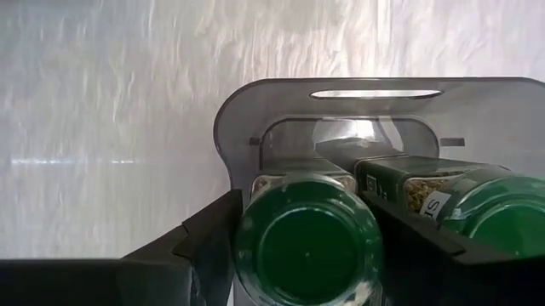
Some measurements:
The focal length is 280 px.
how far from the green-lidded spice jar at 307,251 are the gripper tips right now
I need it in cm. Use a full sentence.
From the fingertips, the distance to the green-lidded spice jar at 307,251 comes to 3.2 centimeters.

